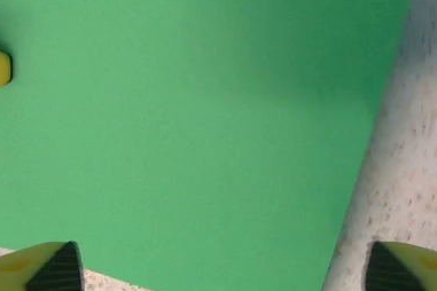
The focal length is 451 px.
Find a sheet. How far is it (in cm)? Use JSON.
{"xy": [180, 93], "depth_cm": 21.1}
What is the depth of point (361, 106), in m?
0.195
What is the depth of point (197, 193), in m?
0.219
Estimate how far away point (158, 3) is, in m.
0.206
